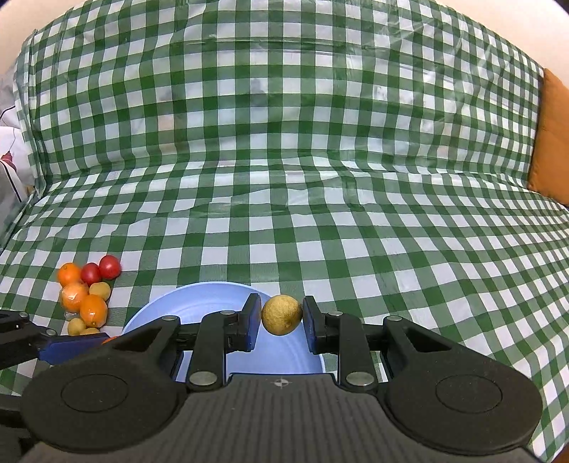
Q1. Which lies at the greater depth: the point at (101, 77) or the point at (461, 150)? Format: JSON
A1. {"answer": "point at (461, 150)"}

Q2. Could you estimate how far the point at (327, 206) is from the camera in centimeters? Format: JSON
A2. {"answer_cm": 41.8}

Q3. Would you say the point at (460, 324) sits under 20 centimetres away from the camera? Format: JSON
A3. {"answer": false}

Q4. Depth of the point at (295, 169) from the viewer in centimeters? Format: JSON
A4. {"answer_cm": 48.5}

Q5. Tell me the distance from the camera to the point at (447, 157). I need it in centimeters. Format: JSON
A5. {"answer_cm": 54.0}

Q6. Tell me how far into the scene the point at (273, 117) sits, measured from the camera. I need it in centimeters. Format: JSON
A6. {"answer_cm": 48.3}

